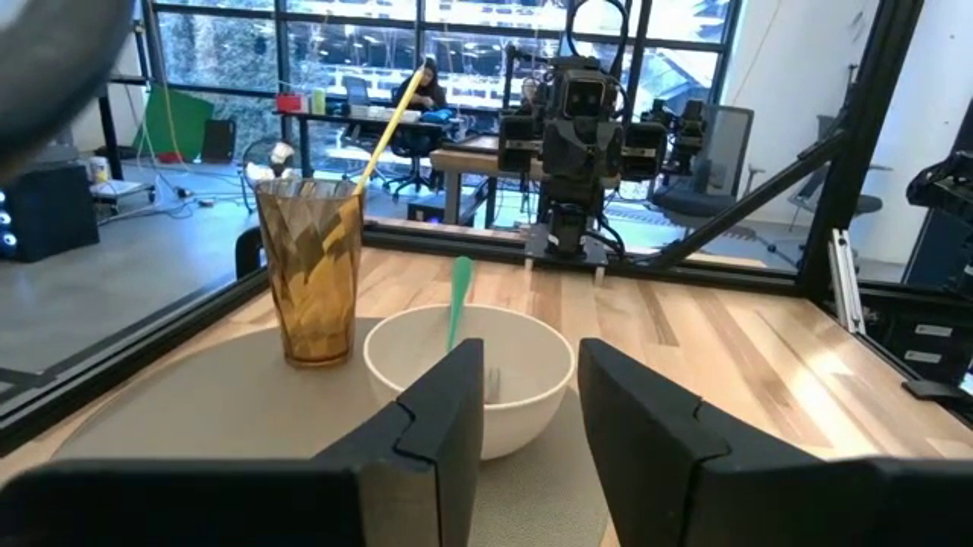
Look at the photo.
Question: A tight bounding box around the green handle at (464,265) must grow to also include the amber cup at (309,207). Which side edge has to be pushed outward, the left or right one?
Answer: Left.

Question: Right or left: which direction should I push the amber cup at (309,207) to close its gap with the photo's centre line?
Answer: Right.

